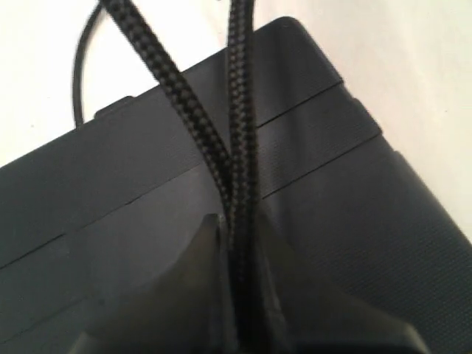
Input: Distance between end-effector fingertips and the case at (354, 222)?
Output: 3.2 in
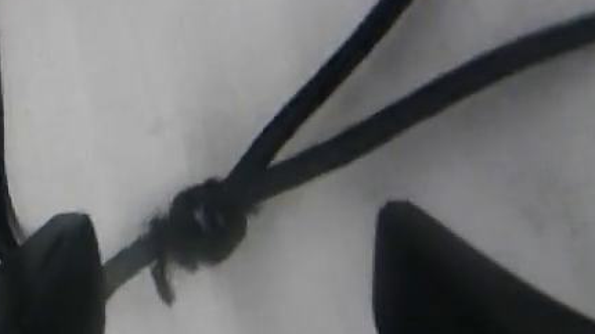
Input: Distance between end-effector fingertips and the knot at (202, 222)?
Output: 2.9 in
